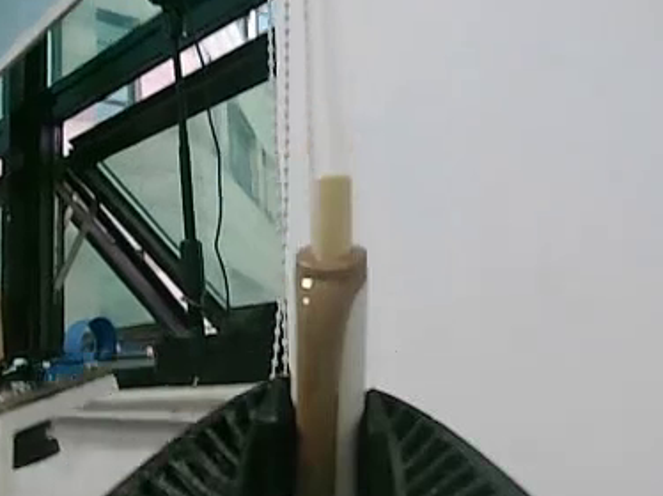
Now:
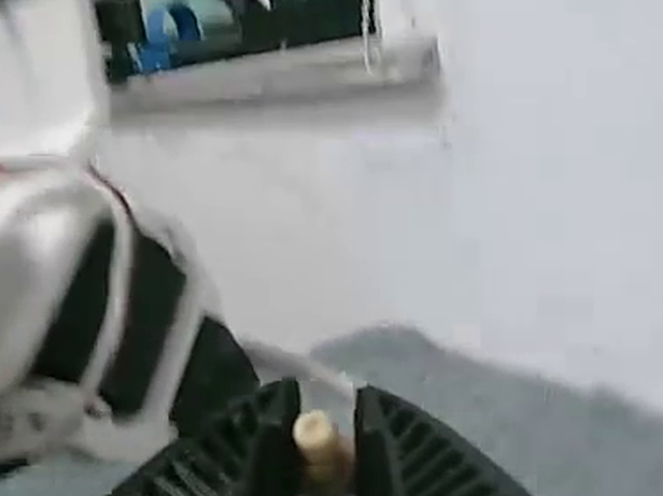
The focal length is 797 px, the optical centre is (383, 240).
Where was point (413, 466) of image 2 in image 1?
on the gripper
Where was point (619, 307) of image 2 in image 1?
out of view
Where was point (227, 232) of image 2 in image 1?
out of view
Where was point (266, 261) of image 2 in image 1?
out of view
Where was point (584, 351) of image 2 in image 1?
out of view
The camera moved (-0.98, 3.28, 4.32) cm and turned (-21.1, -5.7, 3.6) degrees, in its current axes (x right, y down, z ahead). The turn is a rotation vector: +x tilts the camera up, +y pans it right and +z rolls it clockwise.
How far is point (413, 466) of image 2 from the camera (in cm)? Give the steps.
Same point in image 1: it moves with the camera, so can't triangulate
Depth ≈ 10.6 cm
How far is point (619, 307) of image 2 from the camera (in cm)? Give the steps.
Same point in image 1: out of view, so can't triangulate
Depth ≈ 56.7 cm
